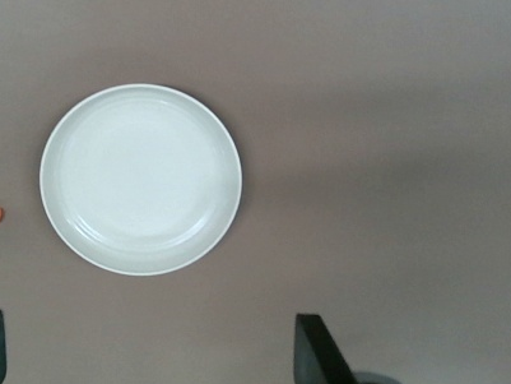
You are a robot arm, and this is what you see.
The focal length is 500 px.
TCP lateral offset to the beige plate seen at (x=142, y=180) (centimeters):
left 3.2
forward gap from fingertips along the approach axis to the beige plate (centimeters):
34.4
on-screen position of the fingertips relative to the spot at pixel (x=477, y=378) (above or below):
above
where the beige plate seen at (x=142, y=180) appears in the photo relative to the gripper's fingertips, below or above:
above
